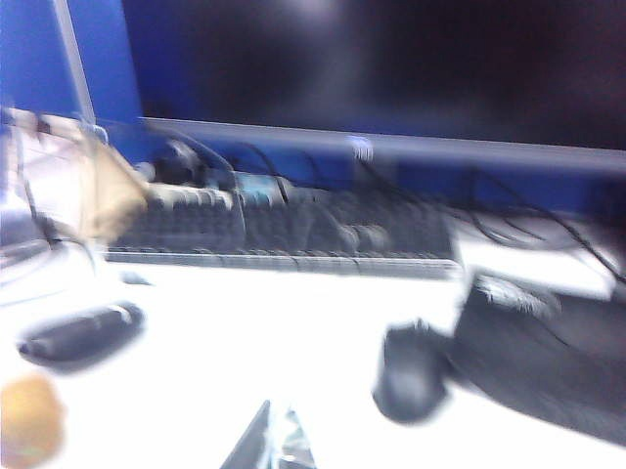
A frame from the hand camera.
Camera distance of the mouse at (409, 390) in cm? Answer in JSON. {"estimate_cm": 34.7}
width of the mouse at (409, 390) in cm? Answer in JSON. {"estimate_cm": 5.1}
